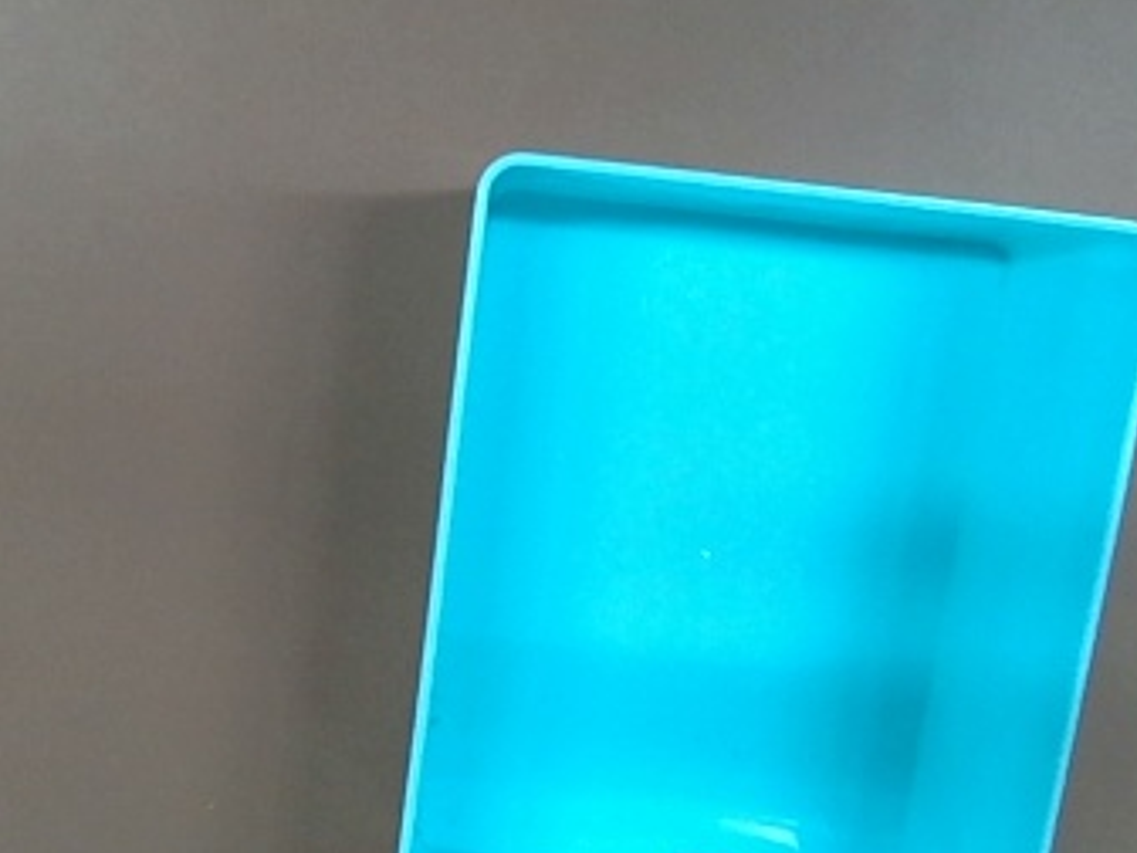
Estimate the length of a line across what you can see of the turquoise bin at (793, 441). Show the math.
True size: about 25.6 cm
Edges: (435, 570), (1091, 648)
Size in pixels = sqrt((1091 - 435)^2 + (648 - 570)^2) = 661 px
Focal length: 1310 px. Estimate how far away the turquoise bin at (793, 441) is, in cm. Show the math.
Depth = focal length * true size / size in pixels = 1310 * 25.6 / 661 = 50.7 cm
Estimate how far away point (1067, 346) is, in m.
0.490
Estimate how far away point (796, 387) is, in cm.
56.0
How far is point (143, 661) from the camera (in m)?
0.585
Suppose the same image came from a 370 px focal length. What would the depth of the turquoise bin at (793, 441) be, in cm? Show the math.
Depth = focal length * true size / size in pixels = 370 * 25.6 / 661 = 14.3 cm
